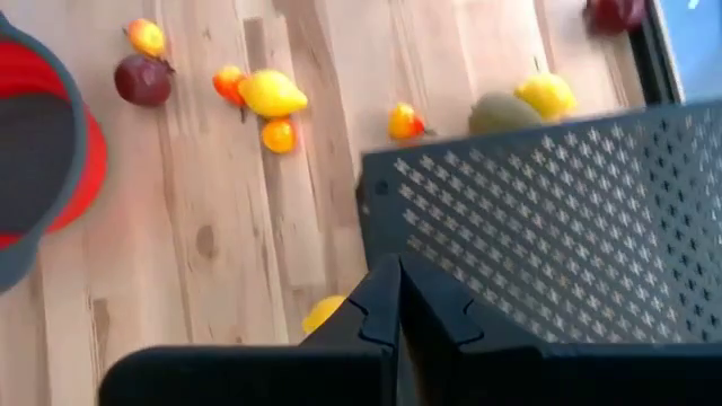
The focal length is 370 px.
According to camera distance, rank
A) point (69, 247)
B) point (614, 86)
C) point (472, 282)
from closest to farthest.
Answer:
point (472, 282)
point (69, 247)
point (614, 86)

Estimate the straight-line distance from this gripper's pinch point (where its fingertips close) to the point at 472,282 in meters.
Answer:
0.127

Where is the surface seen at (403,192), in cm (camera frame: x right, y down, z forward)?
(2.0, -0.7, 22.5)

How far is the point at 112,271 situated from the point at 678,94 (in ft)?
1.934

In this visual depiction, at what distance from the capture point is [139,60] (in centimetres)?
32.3

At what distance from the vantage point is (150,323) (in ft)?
1.117

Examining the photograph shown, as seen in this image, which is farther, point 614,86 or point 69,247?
point 614,86

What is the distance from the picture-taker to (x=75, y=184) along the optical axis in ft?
0.898

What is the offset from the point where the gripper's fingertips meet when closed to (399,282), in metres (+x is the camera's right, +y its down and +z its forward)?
(-0.004, 0.000, -0.025)

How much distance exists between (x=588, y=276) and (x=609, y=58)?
0.285m

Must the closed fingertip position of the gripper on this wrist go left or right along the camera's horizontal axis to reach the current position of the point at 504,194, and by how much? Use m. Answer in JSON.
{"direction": "right", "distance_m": 0.073}

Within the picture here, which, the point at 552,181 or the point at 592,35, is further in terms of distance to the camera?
the point at 592,35

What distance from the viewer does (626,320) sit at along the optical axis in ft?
0.732

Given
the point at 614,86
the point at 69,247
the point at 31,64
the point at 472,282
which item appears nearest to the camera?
the point at 472,282

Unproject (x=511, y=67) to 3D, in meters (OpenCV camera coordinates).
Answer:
(0.148, -0.144, 0.381)

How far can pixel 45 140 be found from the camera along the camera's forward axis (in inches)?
13.53

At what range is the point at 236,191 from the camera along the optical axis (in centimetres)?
35.6

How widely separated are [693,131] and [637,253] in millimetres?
90

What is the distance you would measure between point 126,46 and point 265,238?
24.3cm

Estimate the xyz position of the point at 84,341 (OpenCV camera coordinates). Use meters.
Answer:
(-0.268, 0.128, 0.336)

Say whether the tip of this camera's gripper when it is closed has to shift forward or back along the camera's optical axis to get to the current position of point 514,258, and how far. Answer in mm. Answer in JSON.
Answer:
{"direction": "forward", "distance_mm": 115}

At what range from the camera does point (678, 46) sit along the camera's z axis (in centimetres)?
38.0

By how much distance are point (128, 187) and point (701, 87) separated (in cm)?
59.6

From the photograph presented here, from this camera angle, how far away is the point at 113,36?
0.367 meters

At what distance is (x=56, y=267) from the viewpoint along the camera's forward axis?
13.45 inches

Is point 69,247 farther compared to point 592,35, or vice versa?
point 592,35

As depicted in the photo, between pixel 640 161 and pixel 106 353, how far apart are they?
464 mm
